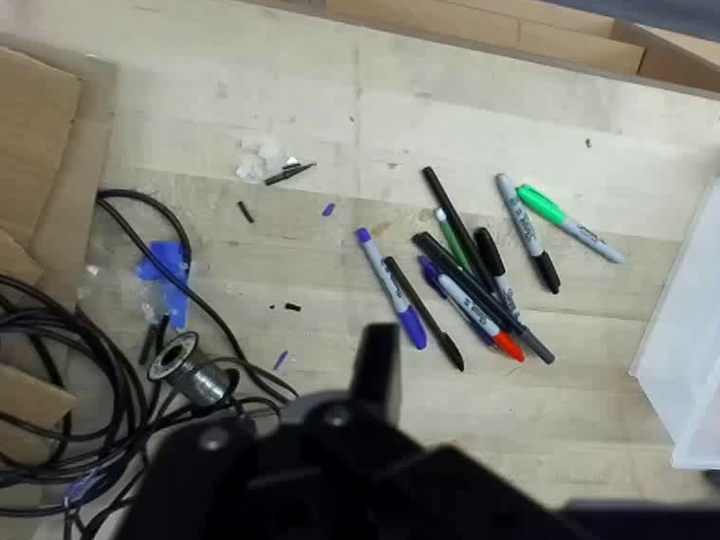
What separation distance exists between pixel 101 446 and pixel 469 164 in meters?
0.428

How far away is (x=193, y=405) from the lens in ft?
2.220

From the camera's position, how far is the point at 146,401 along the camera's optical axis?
676 mm

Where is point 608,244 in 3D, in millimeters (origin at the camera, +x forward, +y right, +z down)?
(628, 233, -24)

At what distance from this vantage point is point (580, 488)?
0.792 metres

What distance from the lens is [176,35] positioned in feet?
1.704

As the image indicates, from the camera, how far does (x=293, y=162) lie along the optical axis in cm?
57.3

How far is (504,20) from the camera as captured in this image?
128.4 cm

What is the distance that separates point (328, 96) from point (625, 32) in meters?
0.984

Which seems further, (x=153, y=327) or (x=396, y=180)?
(x=153, y=327)

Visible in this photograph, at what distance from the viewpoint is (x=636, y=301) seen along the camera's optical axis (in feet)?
2.176

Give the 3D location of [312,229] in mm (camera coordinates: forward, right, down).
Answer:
(603, -39, -35)

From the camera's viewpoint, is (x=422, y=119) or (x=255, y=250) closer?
(x=422, y=119)

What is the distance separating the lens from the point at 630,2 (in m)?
1.401

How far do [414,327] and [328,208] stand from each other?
0.464ft

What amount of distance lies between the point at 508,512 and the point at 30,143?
52.0 centimetres

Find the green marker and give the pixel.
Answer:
[570,223]

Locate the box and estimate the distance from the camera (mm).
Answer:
(703, 314), 636 mm

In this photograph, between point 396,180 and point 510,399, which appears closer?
point 396,180
